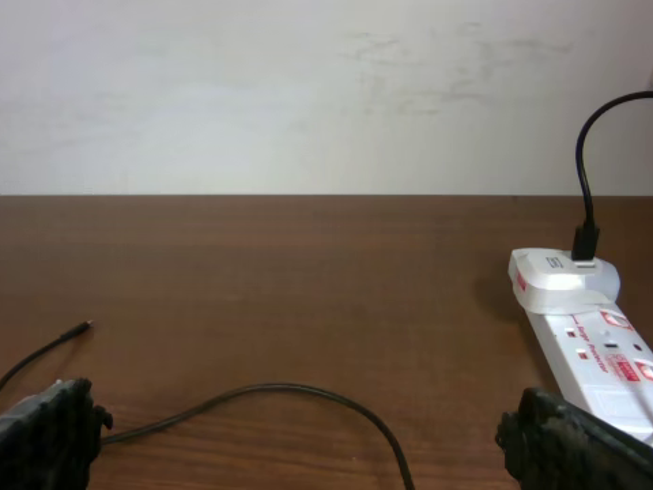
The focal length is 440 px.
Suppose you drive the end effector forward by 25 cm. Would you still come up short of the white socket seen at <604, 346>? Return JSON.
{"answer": false}
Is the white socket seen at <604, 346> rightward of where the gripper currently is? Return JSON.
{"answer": true}
